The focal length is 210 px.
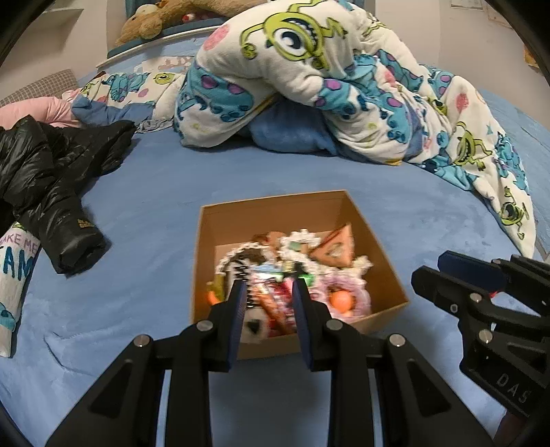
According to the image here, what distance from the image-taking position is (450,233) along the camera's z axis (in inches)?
12.33

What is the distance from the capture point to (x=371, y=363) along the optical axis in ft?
0.205

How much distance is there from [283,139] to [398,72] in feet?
1.635

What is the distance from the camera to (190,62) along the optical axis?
772 millimetres

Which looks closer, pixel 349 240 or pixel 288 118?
pixel 349 240

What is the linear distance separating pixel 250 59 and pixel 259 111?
0.547 ft

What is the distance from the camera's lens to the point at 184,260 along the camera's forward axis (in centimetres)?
29.8

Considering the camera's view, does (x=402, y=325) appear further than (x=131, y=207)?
No

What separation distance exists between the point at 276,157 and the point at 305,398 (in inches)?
20.01

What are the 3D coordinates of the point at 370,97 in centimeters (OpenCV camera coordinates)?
(26.2, -34.5, 42.1)

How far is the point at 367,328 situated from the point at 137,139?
987 millimetres

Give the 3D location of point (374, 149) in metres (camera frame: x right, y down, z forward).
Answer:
(0.267, -0.206, 0.463)

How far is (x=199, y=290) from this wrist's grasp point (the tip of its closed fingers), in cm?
9.6

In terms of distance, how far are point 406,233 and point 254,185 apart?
0.314 meters

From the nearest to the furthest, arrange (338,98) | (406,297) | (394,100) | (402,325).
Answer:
(406,297)
(402,325)
(338,98)
(394,100)

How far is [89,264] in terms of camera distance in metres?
0.274

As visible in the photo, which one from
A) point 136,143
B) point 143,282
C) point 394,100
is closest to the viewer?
point 143,282

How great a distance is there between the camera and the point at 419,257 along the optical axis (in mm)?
284

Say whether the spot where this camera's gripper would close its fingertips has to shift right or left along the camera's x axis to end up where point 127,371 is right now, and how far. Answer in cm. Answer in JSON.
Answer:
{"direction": "left", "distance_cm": 5.0}

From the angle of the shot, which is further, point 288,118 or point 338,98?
point 288,118

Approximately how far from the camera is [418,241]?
0.306 meters

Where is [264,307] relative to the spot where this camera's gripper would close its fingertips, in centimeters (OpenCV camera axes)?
(-0.5, 4.5, 8.1)

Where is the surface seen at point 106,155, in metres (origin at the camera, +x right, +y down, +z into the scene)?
(-0.538, -0.247, 0.511)

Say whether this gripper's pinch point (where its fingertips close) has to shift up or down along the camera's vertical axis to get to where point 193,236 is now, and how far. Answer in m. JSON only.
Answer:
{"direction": "up", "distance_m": 0.025}

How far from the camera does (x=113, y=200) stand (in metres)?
0.420

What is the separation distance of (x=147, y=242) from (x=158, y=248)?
3.1 centimetres

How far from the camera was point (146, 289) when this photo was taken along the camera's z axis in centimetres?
25.8
